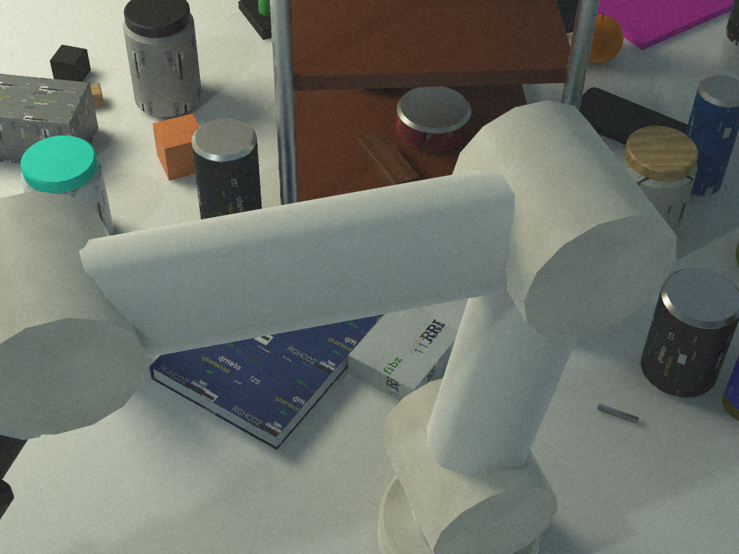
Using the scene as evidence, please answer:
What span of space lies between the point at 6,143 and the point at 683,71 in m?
0.823

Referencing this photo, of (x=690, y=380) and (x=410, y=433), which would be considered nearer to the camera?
(x=410, y=433)

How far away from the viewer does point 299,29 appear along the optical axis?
1.191 meters

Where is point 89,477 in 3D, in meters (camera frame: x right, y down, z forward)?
(-0.251, 0.180, 1.062)

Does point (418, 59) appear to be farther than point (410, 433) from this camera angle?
Yes

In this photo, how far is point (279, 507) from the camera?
3.427 feet

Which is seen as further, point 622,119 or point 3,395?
point 622,119

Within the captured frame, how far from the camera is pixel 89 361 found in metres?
0.716

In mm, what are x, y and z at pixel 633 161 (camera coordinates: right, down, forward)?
(258, -113, 1162)

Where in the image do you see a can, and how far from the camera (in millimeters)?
[226, 168], 1187 millimeters

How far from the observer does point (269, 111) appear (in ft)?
4.657

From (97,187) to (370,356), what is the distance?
33.1cm

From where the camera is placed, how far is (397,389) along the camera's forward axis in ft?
3.659

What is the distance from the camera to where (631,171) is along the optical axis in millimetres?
1171

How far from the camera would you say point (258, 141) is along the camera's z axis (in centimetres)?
138.2

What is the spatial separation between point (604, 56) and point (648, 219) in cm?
80.9

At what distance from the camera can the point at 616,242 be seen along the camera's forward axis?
710 millimetres

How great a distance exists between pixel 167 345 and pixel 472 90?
77.9 cm

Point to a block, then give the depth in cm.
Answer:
(176, 145), 130.3 cm
